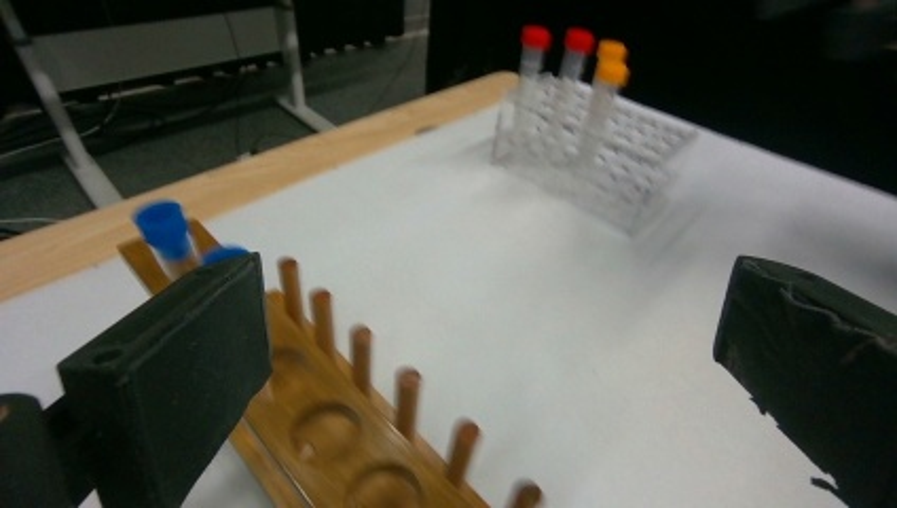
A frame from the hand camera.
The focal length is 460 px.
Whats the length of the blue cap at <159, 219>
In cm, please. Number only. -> 2.2
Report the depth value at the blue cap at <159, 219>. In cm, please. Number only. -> 16.7
